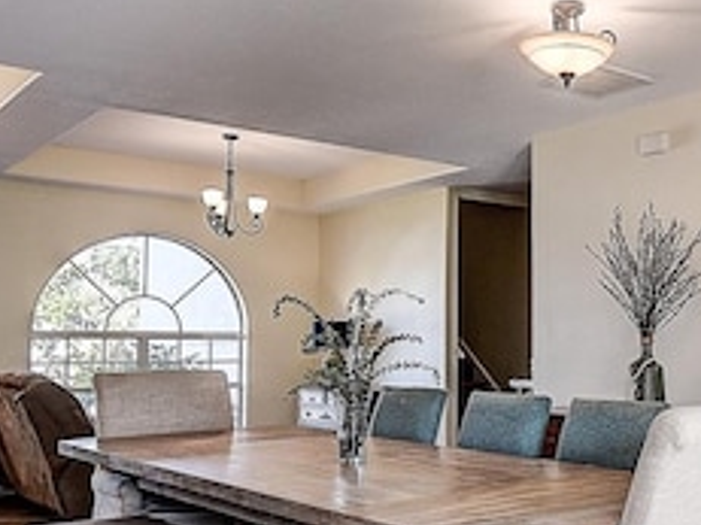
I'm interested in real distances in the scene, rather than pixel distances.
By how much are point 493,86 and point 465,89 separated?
5.9 inches

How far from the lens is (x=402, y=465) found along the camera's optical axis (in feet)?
8.95

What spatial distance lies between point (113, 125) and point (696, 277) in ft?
14.4

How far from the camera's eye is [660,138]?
14.5 ft

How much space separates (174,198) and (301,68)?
435cm

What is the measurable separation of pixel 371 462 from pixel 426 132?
296 centimetres

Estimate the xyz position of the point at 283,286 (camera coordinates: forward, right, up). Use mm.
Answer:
(9037, -585, -263)

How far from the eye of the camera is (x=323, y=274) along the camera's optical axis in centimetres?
917

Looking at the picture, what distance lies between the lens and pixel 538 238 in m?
5.24

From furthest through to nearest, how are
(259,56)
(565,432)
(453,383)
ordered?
(453,383) > (259,56) > (565,432)

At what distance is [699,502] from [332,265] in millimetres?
7569

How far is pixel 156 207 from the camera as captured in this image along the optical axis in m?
8.44

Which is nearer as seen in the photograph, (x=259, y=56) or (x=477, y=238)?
(x=259, y=56)

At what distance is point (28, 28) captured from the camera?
158 inches

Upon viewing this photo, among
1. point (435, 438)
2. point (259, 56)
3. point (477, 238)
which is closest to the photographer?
point (435, 438)

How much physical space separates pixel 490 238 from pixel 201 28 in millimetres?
5293

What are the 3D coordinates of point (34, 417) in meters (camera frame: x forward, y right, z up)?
(5.49, -1.73, -0.91)

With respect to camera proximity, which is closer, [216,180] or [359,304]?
[359,304]

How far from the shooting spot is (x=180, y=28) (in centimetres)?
390

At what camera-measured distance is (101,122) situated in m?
6.76

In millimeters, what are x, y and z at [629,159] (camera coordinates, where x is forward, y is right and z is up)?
(4658, 1541, 576)

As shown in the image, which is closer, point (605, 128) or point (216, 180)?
point (605, 128)

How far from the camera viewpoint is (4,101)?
5510mm
